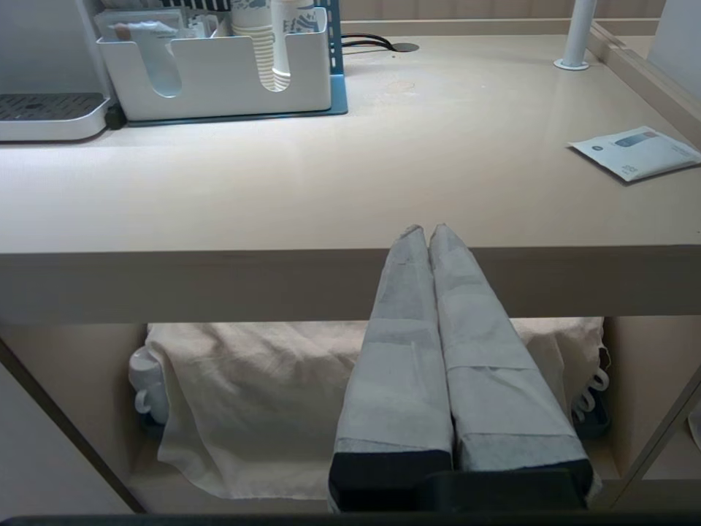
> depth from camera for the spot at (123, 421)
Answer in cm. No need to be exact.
78
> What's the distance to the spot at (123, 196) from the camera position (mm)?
519
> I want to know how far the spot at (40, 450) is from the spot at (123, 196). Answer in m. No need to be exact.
0.41
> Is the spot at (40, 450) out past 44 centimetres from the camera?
Yes
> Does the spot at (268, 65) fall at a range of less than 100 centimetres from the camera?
Yes
